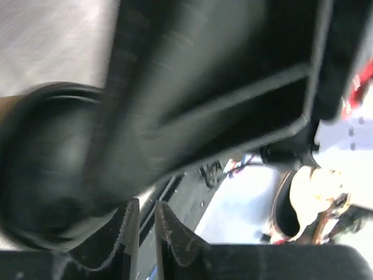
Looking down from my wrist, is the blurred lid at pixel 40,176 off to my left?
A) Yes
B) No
A) Yes

